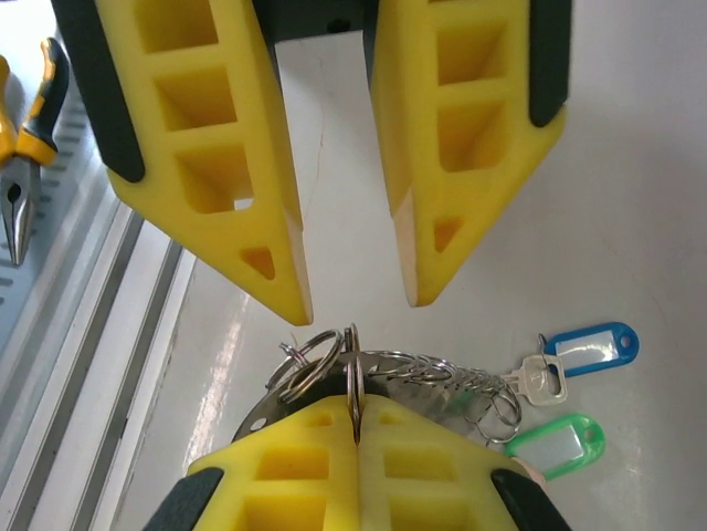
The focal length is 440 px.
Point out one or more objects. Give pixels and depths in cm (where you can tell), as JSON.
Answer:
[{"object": "blue tag", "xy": [591, 343], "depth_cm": 21.8}, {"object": "keyring", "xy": [351, 372]}, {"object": "silver key", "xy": [541, 381], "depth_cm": 21.4}]

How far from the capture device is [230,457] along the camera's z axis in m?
0.067

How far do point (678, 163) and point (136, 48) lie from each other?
0.975 feet

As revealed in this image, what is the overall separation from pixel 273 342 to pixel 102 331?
95mm

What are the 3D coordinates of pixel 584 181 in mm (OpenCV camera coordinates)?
(137, -49, 252)

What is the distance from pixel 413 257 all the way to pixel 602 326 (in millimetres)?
188

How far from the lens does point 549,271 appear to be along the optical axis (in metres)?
0.235

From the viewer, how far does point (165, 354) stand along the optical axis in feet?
0.749

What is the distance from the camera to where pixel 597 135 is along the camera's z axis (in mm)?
263

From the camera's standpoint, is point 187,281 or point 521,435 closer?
point 521,435

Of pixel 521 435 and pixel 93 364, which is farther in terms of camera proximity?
pixel 93 364

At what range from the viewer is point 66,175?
267mm

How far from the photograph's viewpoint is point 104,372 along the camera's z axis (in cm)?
22.6

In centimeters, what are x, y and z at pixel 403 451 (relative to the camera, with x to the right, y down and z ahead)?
(0.9, 3.1, 7.1)

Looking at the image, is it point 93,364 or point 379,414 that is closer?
point 379,414

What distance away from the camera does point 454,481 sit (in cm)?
6.2

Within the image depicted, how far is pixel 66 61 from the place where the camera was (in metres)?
0.286

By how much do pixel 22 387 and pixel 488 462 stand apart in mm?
252
